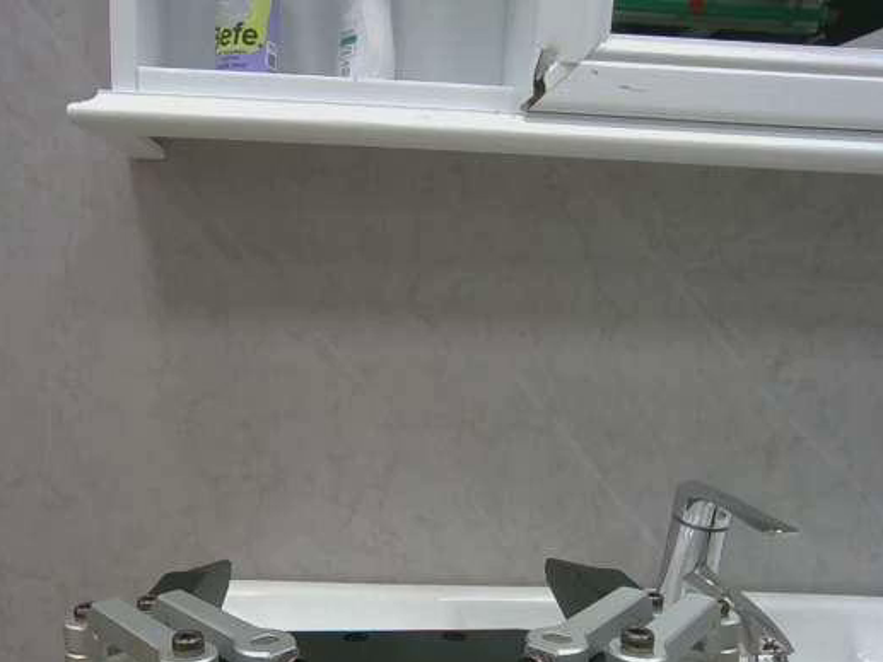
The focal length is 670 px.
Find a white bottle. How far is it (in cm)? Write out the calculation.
Position in the image: (364, 50)
Opposite edges: (339, 39), (393, 39)
Size in the image = 393 - 339 = 54 px
True size ≈ 4.0 cm
Depth = focal length × true size / size in the image = 670 × 4.0 / 54 = 49.6 cm
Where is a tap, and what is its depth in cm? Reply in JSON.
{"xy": [702, 512], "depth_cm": 51.7}
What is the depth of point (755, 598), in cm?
62.4
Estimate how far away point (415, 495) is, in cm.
60.8
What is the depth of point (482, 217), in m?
0.560
